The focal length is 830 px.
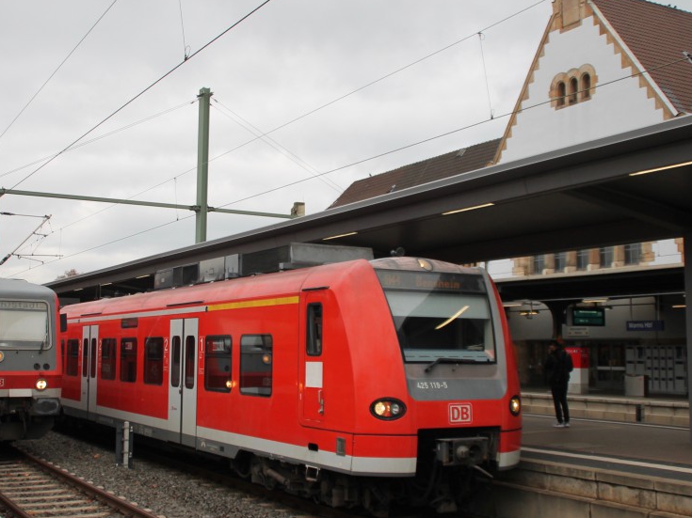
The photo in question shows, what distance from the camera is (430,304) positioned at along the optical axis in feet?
30.9

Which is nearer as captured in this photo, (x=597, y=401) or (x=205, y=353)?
(x=205, y=353)

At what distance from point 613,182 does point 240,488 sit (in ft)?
21.3

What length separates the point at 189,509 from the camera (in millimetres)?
10019

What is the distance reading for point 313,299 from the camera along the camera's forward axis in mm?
9360

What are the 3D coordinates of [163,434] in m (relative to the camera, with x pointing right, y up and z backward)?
(-2.87, -2.76, -12.86)

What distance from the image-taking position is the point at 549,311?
32.1 m

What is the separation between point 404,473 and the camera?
8.49 metres

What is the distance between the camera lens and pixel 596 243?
1415 cm

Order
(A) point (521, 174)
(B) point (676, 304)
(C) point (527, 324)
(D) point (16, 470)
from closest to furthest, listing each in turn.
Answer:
(A) point (521, 174) < (D) point (16, 470) < (B) point (676, 304) < (C) point (527, 324)

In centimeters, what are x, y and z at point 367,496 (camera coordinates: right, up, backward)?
(23, -260, -911)

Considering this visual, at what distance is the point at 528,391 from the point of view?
92.4ft

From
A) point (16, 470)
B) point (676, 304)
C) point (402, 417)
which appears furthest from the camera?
point (676, 304)

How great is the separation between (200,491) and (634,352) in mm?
21509

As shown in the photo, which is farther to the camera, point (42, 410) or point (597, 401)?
point (597, 401)

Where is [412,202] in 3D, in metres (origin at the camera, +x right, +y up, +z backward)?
(1.02, 0.86, -12.73)

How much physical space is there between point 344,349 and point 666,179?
15.4 feet

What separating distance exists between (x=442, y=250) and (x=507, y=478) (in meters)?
7.53

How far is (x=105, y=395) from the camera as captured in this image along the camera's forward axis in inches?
621

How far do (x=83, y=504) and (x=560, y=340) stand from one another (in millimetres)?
8691

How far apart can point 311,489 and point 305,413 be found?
41.3 inches

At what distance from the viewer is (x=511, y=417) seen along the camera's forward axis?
938 centimetres

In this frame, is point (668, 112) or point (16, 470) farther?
point (668, 112)
